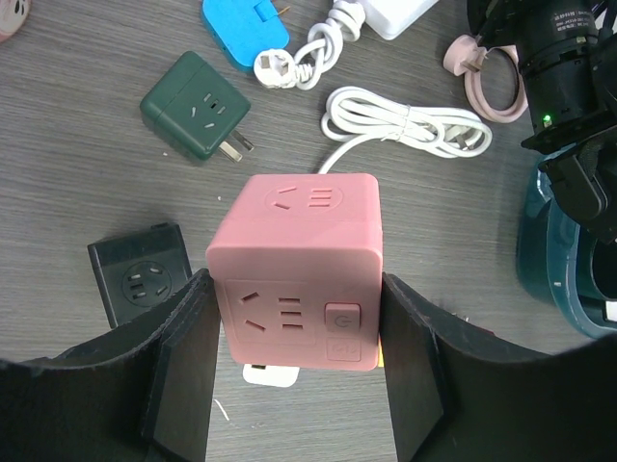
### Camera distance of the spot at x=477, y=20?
0.349 m

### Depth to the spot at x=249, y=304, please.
0.133 m

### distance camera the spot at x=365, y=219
0.131 m

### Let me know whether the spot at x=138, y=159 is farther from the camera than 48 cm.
no

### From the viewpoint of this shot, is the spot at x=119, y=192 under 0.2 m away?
no

